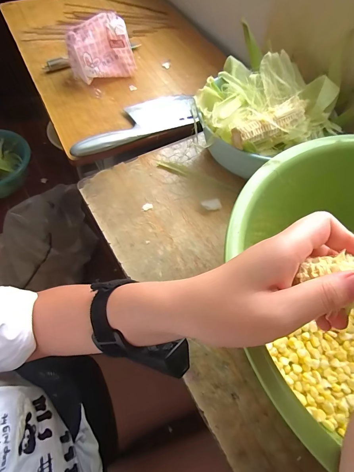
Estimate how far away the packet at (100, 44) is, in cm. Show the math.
Opposite edges: (101, 12), (115, 77)
Real size ≈ 10.9 cm
Size in pixels = √((115 - 101)² + (77 - 12)²) = 66 px
Focal length ≈ 270 px
Distance from the camera = focal length × real size / size in pixels = 270 × 10.9 / 66 = 44.6 cm
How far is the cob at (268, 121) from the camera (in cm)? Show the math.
Opposite edges: (232, 144), (306, 104)
Real size ≈ 10.6 cm
Size in pixels = √((306 - 232)² + (144 - 104)²) = 84 px
Distance from the camera = focal length × real size / size in pixels = 270 × 10.6 / 84 = 34.1 cm
